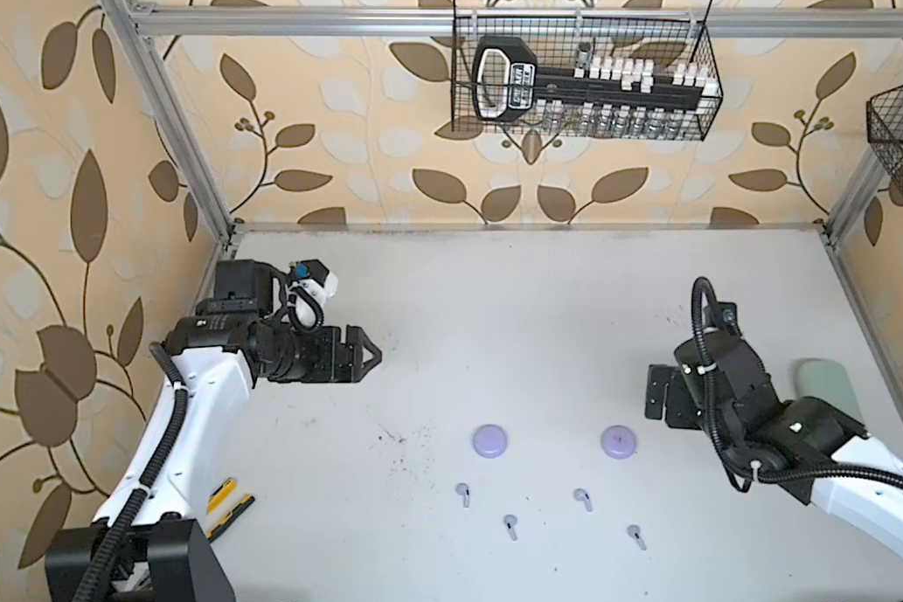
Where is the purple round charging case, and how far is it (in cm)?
(489, 440), 94.1 cm
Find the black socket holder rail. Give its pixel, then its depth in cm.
(510, 82), 84.9 cm
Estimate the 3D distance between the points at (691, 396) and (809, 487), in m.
0.131
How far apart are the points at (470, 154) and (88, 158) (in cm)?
57.8
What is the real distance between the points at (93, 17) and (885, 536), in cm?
110.4
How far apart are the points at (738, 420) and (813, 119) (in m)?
0.708
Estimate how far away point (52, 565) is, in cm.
40.7
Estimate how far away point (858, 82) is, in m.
1.012
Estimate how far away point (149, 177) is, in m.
1.031
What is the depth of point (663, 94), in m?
0.835
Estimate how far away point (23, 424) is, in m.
0.756
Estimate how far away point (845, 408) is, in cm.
97.0
